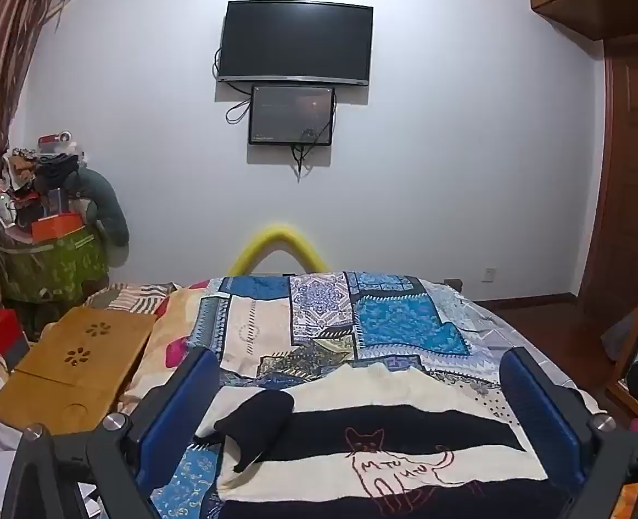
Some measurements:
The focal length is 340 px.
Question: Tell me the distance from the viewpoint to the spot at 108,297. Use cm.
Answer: Approximately 103.2 cm

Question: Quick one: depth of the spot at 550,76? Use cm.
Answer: Approximately 154.5 cm

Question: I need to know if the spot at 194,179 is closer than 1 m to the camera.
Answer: No

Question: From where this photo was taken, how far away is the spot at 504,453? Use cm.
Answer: Approximately 35.5 cm

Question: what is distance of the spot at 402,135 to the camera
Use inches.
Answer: Approximately 63.8 in

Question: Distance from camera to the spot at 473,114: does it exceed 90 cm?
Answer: Yes

